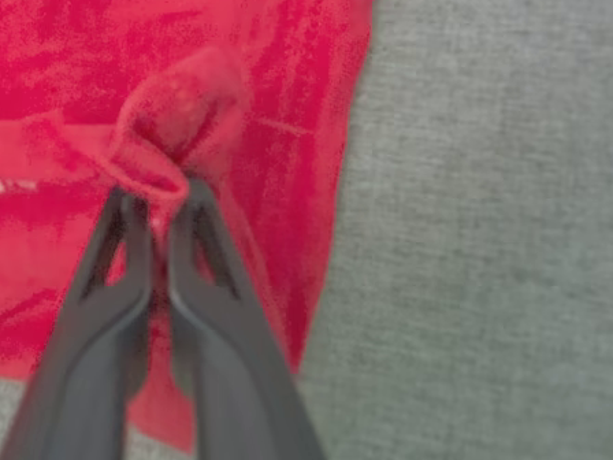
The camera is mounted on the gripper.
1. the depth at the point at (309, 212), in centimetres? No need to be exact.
14 cm
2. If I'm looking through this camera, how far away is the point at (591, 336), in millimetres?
149 mm
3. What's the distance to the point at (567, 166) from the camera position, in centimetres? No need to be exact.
15 cm
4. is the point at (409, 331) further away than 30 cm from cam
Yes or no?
no
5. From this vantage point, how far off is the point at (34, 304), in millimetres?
138 mm
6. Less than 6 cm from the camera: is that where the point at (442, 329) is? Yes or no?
no
